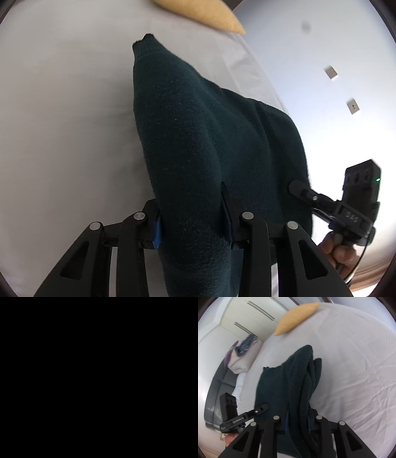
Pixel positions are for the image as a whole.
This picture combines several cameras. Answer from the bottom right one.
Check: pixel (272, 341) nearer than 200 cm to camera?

Yes

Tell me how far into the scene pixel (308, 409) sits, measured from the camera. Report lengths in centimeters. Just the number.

9.6

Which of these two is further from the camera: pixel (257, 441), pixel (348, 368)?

pixel (348, 368)

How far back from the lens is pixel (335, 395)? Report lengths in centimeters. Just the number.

13.6

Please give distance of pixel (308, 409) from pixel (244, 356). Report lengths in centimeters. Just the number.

124.8

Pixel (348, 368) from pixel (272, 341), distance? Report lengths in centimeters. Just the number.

87.8

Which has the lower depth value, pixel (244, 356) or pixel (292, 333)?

pixel (292, 333)

